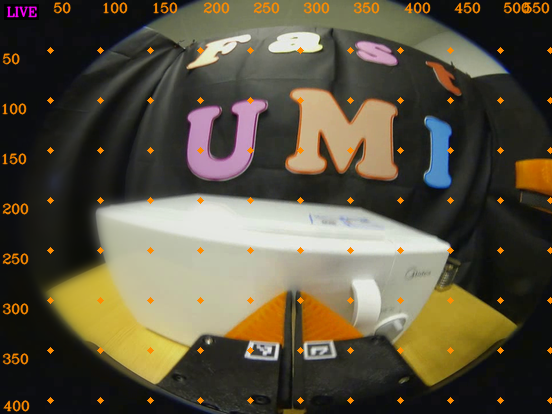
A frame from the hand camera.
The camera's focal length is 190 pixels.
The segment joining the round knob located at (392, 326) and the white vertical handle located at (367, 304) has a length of 7.6 centimetres.
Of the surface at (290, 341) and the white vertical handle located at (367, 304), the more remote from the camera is the white vertical handle located at (367, 304).
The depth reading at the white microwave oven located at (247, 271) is 13.2 centimetres.
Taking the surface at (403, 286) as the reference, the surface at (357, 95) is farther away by 31.3 centimetres.
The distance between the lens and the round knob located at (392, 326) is 11.9 centimetres.
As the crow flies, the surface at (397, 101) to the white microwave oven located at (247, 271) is 68.9 centimetres.
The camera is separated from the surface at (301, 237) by 14.4 centimetres.
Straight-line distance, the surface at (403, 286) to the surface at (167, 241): 21.3 centimetres.
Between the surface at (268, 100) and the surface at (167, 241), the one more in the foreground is the surface at (167, 241).
